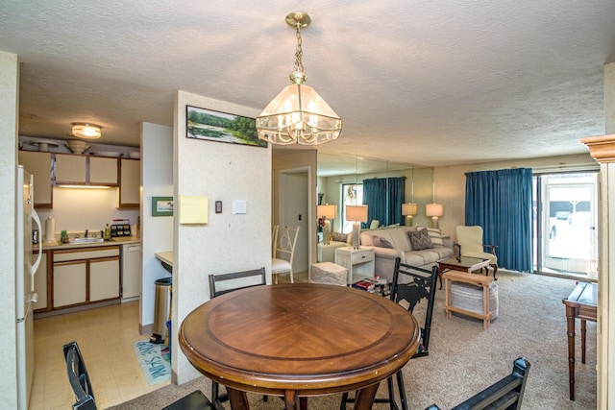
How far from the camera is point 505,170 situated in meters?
5.99

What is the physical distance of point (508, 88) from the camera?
2254mm

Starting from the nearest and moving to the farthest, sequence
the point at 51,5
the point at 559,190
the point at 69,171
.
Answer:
the point at 51,5 < the point at 69,171 < the point at 559,190

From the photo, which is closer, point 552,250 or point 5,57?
point 5,57

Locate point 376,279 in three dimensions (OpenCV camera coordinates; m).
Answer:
(1.05, 1.14, 4.45)

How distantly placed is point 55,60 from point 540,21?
2.70m

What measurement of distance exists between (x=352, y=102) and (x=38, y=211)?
430cm

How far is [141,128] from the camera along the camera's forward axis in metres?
3.20

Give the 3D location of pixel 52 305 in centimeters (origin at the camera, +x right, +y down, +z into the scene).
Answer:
(-308, 122, 352)

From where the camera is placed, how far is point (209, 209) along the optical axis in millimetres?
2418

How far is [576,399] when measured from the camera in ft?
6.85

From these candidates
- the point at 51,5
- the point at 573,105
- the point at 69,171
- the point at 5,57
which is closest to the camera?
the point at 51,5

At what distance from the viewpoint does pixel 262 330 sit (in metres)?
1.33

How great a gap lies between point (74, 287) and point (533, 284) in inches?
275

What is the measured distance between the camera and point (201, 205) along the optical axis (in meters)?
2.32

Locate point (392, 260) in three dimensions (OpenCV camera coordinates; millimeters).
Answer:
(1439, 943, 4930)

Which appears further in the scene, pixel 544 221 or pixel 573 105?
pixel 544 221

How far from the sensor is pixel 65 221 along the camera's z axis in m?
4.09

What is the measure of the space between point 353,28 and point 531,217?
6.17 meters

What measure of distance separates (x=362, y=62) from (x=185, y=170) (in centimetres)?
151

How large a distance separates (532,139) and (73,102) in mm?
5370

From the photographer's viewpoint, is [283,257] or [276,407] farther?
[283,257]

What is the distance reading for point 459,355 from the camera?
105 inches
